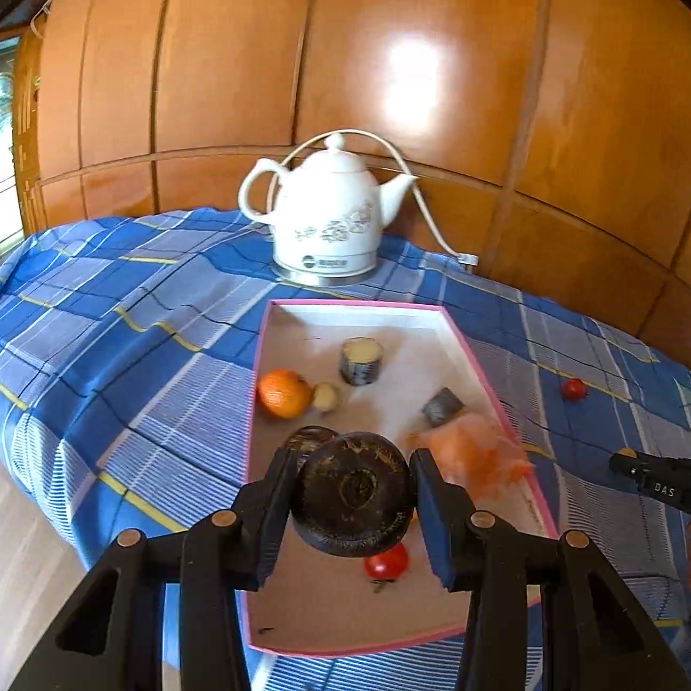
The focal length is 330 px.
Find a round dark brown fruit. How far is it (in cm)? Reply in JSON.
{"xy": [355, 495], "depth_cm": 10.1}
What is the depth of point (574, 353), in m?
0.39
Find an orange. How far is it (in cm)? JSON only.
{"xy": [284, 393], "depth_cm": 22.5}
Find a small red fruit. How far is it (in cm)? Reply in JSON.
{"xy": [574, 389], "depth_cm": 31.0}
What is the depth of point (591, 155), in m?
0.34
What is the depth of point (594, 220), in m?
0.41
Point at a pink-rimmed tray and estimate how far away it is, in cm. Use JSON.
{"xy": [320, 605], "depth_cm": 14.9}
